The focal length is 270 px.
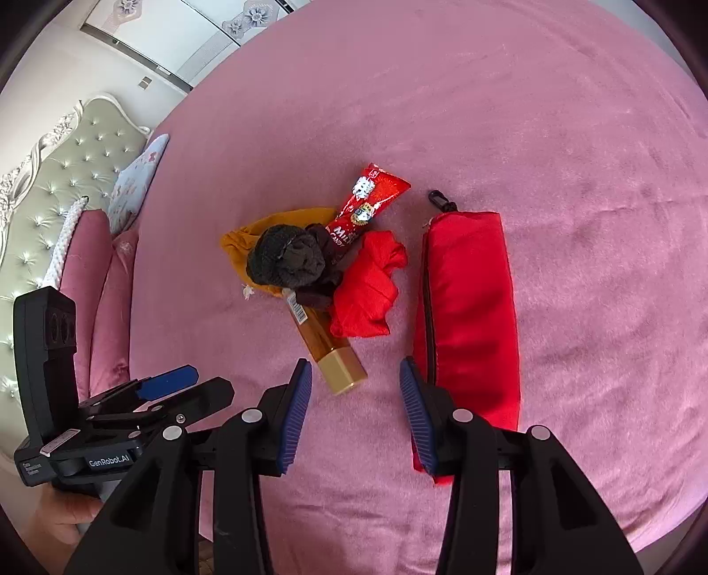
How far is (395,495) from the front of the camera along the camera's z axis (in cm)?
19.6

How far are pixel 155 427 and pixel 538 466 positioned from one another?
15.4cm

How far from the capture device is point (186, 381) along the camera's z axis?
7.83 inches

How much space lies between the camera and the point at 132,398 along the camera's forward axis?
0.494 ft

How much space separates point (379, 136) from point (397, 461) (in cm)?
35.1

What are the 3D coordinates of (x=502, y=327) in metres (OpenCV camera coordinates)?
(0.087, 0.017, 0.141)

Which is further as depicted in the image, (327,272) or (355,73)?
(355,73)

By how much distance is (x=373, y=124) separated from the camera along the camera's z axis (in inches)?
11.71

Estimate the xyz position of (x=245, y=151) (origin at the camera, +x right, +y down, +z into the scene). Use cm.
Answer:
(-20.5, -27.9, 43.8)

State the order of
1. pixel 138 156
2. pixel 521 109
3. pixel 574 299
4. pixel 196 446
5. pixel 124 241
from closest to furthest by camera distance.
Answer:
pixel 196 446
pixel 574 299
pixel 521 109
pixel 124 241
pixel 138 156

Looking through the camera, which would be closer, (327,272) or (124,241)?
(327,272)

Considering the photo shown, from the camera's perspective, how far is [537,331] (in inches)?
6.93

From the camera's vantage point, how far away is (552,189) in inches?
7.22

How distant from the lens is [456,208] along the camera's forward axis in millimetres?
212

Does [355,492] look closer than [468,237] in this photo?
No

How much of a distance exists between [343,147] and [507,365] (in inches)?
12.22

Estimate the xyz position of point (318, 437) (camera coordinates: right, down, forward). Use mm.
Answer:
(-34, 141, 247)

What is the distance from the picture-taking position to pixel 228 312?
1.182 feet

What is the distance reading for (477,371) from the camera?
0.144m

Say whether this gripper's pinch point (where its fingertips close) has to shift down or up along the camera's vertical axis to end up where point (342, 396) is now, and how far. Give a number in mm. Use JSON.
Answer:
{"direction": "down", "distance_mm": 58}

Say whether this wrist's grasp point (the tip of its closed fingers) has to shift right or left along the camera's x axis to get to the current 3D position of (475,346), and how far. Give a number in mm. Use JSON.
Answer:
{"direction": "right", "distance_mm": 72}

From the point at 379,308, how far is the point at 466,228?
0.094 meters

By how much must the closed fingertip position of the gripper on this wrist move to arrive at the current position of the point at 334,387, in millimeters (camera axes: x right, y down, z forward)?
(-17, 42, 100)

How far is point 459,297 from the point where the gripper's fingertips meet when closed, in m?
0.083

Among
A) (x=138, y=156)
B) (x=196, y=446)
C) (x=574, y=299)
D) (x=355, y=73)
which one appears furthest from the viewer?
(x=138, y=156)

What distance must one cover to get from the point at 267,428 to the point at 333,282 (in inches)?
6.99

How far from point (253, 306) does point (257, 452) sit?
28.9 cm
